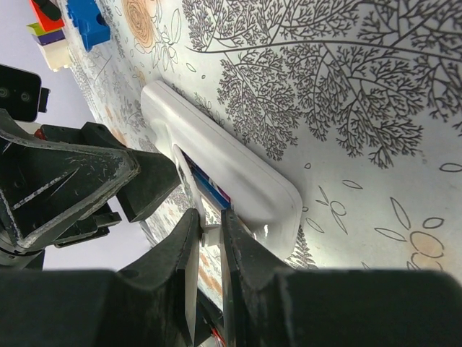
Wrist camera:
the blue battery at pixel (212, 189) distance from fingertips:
1.8 cm
